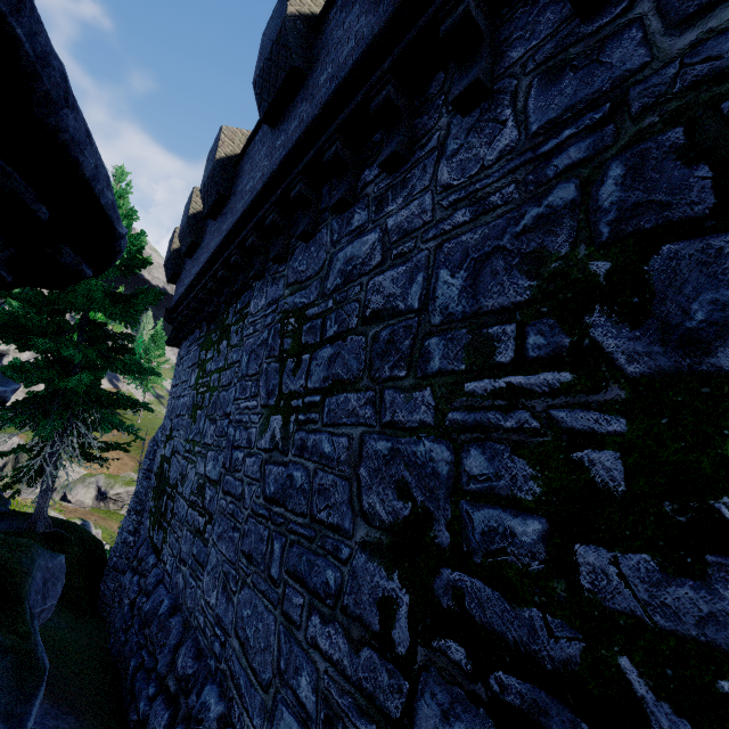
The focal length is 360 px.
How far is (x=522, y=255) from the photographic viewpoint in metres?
2.51

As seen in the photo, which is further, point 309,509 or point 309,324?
point 309,324

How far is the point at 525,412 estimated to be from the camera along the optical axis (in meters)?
2.26

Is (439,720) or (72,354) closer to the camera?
(439,720)

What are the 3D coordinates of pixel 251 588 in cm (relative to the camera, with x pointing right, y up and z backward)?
(-149, -293, -478)

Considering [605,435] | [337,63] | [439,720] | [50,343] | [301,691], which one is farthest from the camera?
[50,343]

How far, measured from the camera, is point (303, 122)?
5.40 metres

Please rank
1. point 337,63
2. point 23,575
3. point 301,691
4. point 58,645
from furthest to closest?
1. point 58,645
2. point 23,575
3. point 337,63
4. point 301,691

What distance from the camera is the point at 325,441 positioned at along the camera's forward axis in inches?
160

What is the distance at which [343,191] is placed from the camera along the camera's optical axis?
454 centimetres

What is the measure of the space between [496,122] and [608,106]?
930 millimetres

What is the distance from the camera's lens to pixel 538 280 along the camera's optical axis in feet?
7.78

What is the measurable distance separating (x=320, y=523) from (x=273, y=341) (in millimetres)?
3126

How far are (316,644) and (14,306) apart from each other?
1251cm

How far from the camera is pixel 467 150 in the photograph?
3.16 m

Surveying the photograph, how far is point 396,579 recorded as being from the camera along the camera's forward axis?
9.23ft

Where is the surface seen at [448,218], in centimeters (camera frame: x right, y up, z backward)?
(73, 128, -319)

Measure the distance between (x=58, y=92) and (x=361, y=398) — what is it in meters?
3.98

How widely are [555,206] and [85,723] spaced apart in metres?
9.32

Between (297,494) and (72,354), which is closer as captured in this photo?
(297,494)

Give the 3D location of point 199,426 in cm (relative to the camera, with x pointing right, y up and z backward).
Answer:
(-392, -148, -869)

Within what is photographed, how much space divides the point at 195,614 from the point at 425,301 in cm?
671

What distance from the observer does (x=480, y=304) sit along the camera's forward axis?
2.71 meters
